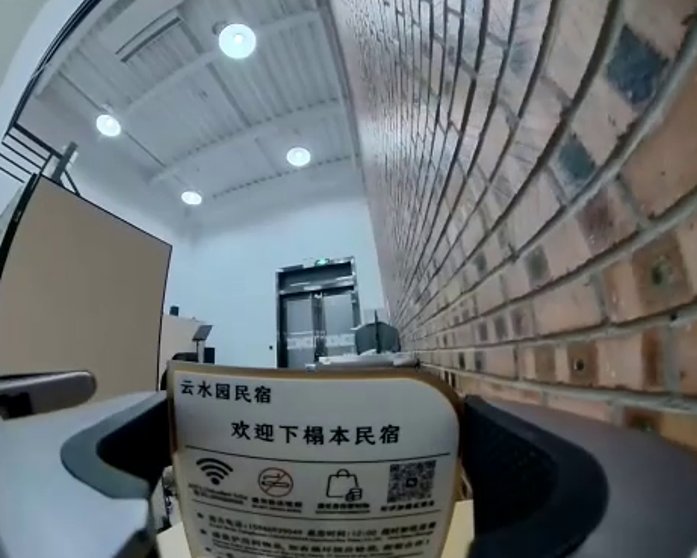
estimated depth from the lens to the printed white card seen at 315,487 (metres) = 0.07
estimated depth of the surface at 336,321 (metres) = 4.85
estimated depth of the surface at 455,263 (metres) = 0.56
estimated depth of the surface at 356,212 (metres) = 5.39
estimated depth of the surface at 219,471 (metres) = 0.06
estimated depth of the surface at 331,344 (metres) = 4.73
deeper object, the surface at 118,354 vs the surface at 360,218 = surface at 360,218
